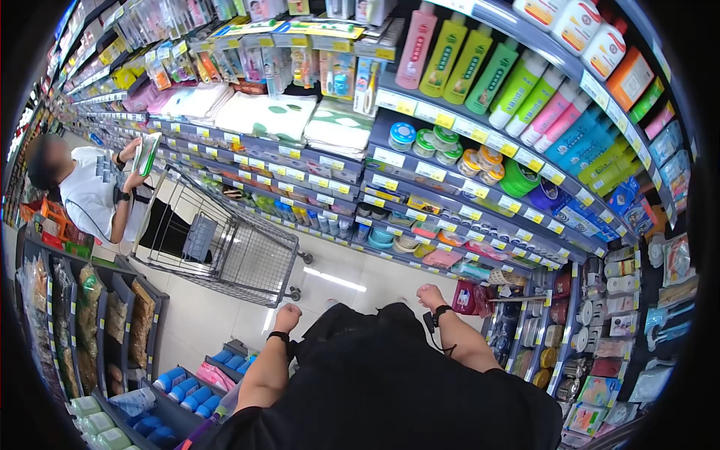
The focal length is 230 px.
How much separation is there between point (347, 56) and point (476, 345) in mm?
763

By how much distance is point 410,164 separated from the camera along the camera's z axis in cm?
62.2

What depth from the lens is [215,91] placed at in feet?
2.249

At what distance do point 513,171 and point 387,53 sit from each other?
1.529 ft

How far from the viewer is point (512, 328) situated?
122.0 cm

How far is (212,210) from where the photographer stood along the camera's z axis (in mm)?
1144

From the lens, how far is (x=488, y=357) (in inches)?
14.17

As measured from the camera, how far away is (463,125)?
41.7cm

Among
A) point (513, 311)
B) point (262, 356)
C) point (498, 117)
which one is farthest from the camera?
point (513, 311)

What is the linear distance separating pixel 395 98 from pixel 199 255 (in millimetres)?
1114

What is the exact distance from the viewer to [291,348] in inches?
23.65

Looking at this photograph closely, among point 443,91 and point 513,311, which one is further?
point 513,311

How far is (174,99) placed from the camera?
724mm

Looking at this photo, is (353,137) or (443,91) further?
(353,137)

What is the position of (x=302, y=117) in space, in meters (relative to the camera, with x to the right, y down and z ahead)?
(-0.168, -0.316, 0.681)

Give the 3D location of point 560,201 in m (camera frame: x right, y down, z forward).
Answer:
(0.702, -0.047, 0.545)

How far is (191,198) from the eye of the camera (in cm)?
99.5

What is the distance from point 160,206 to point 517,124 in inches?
59.05

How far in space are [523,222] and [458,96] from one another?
24.00 inches

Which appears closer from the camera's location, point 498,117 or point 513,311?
point 498,117

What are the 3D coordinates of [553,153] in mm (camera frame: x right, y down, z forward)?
(469, -148, 376)

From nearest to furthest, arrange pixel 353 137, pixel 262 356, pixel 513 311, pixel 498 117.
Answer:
pixel 498 117
pixel 262 356
pixel 353 137
pixel 513 311

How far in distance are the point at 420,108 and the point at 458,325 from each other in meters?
0.545
